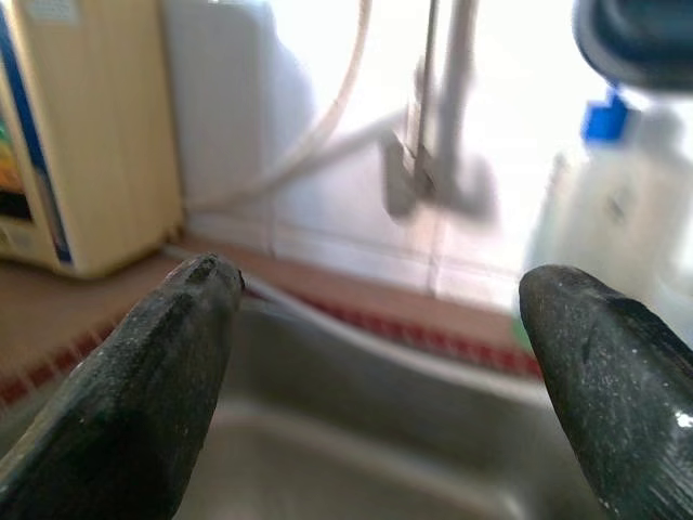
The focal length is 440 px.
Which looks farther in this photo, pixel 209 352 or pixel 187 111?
pixel 187 111

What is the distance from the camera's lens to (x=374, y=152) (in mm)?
436

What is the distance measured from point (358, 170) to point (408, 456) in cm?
29.6

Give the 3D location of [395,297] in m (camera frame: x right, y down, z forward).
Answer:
(0.051, 0.046, 0.450)

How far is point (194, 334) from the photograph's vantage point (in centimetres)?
7.3

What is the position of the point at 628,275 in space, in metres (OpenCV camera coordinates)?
(0.255, 0.021, 0.388)

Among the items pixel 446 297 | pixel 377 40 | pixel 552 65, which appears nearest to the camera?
pixel 552 65

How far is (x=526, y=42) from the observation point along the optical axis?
1.171 feet

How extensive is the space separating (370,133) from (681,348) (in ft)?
1.280

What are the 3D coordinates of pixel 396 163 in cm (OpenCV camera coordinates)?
(4.2, -7.6, 36.4)

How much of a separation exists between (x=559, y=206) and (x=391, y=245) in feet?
0.590

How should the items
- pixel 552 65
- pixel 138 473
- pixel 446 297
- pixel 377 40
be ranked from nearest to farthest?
1. pixel 138 473
2. pixel 552 65
3. pixel 377 40
4. pixel 446 297

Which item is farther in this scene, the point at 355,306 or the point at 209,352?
the point at 355,306

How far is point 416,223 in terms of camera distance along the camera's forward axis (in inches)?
17.68

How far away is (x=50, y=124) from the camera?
356 millimetres

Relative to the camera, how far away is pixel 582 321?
0.076 meters

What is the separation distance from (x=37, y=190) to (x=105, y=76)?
119mm

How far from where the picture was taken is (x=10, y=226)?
42.4 cm

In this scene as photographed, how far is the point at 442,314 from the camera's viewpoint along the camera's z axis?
0.425 meters

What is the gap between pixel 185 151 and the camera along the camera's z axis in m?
0.521

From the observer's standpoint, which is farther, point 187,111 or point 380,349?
point 187,111

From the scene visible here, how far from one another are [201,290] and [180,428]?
2.4 cm
